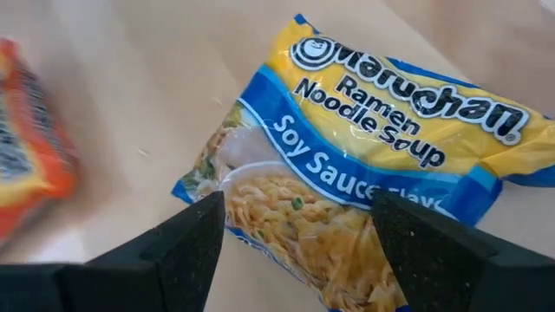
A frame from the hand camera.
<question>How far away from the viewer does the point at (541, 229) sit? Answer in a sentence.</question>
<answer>That's 116 mm.</answer>
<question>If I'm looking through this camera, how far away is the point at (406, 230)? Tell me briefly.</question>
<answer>About 88 mm from the camera.</answer>
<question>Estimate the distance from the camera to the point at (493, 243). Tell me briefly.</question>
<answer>63 mm or so.</answer>
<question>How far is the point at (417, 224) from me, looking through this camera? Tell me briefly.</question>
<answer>About 82 mm from the camera.</answer>
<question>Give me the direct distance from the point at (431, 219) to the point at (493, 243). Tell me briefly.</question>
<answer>Close to 16 mm.</answer>
